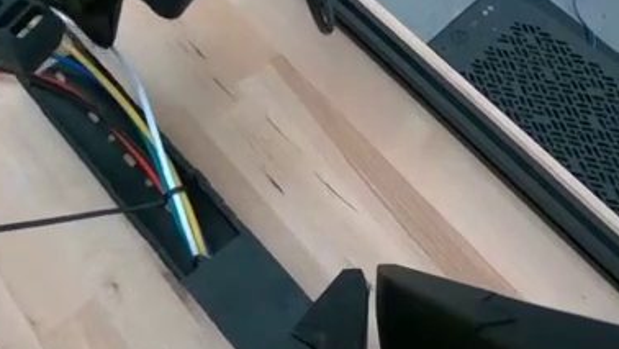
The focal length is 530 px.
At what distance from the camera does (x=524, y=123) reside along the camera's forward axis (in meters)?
0.697

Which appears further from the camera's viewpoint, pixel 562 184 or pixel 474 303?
pixel 562 184

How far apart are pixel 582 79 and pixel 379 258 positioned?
52.1cm

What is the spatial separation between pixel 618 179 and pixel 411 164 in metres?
0.414

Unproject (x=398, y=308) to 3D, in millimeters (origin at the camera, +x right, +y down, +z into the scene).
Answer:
(15, 23, 89)

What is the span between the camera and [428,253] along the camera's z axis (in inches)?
14.19

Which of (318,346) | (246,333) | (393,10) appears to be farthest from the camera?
(393,10)

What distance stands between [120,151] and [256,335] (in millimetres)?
185

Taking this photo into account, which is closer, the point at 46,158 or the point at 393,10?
the point at 46,158

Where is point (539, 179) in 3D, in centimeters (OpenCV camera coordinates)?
(15.9, 0.4, 36.3)

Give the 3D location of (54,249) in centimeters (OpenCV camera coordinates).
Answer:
(-17.7, 5.3, 37.2)

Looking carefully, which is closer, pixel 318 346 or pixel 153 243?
pixel 318 346

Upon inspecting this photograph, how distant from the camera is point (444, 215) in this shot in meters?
0.371

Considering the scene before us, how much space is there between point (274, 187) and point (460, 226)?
0.443ft

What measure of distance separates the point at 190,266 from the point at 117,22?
17.5cm

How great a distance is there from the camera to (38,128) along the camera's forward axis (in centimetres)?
41.4

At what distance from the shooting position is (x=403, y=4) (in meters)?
1.504

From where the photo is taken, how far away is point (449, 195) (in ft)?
1.240

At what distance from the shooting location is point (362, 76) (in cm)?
42.3

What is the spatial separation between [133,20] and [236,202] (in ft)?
0.627

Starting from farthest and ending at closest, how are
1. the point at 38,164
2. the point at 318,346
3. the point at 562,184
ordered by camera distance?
the point at 38,164 > the point at 562,184 > the point at 318,346

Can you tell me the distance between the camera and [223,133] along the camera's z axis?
0.406 metres

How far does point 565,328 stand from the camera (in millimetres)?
62
